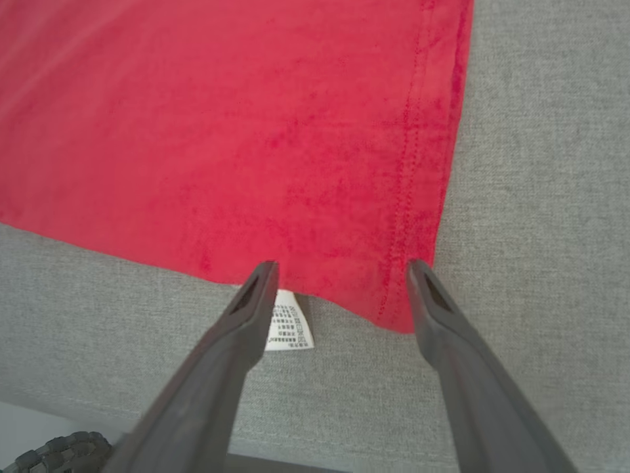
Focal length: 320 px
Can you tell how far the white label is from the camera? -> 13.3 centimeters.
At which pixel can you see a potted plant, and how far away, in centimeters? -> I can't tell, because I don't see any potted plant.
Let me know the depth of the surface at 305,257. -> Roughly 13.8 centimeters.
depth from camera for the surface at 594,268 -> Close to 10.6 centimeters.
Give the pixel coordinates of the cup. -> This photo doesn't show any cup.
